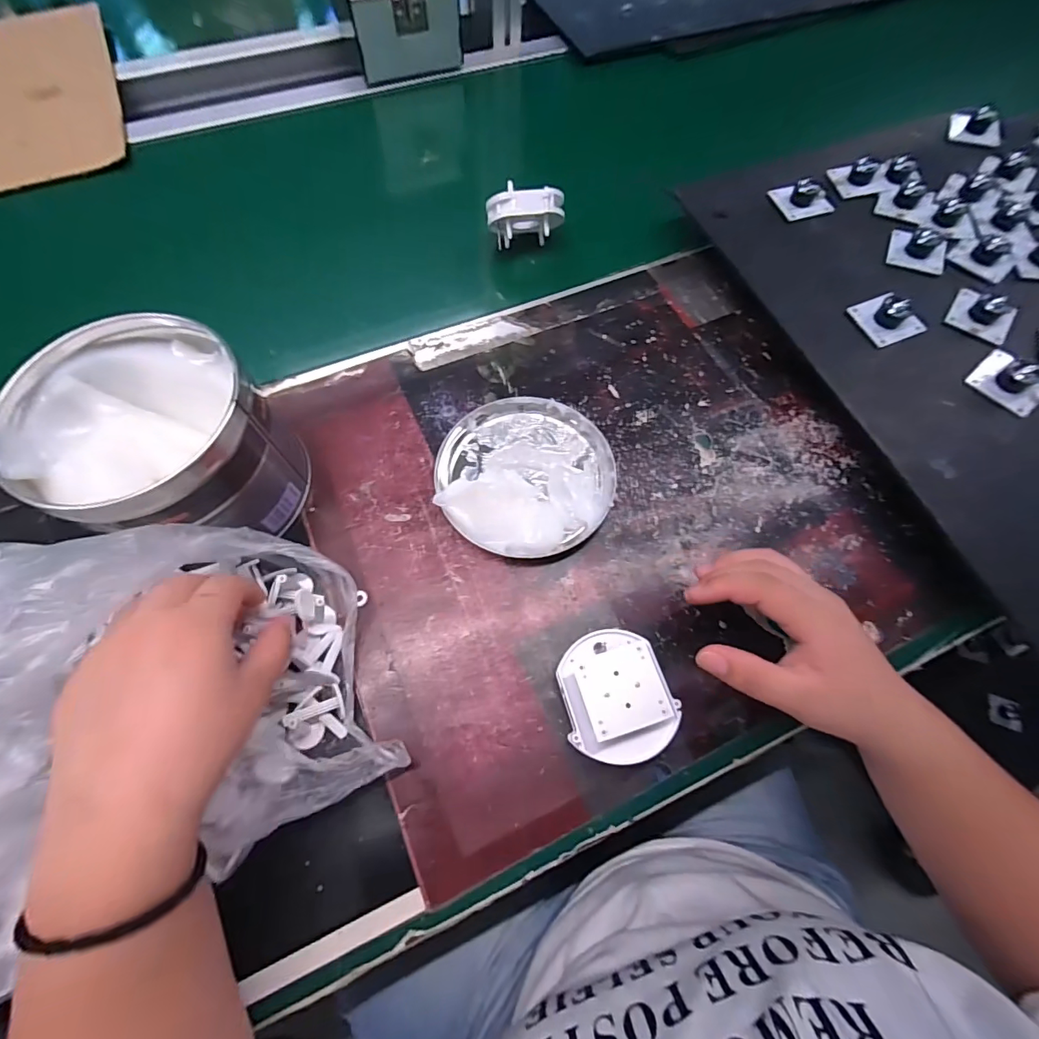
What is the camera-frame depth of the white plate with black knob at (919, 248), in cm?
39.2
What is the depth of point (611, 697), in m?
0.250
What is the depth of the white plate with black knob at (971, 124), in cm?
46.6
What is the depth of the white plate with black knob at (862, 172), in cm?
43.4
